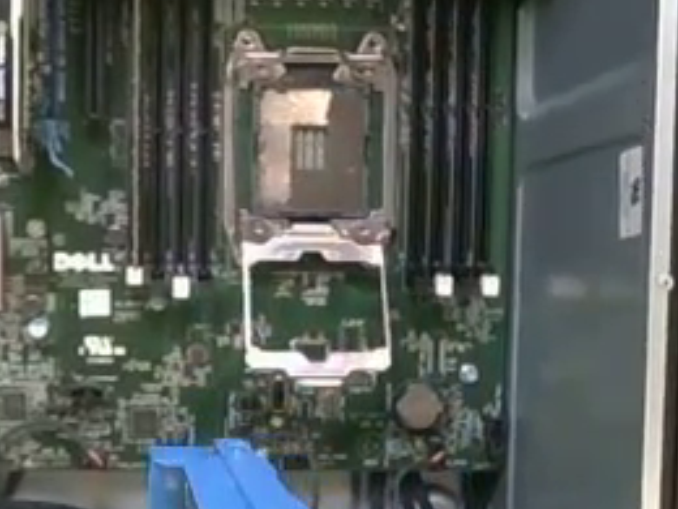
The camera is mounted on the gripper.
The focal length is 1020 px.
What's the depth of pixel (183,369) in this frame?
It's 45.2 cm away.

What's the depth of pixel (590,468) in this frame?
It's 38.1 cm away.

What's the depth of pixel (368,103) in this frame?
It's 46.9 cm away.

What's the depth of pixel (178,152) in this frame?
It's 45.1 cm away.

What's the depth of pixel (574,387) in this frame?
It's 40.1 cm away.

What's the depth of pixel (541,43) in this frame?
It's 46.9 cm away.

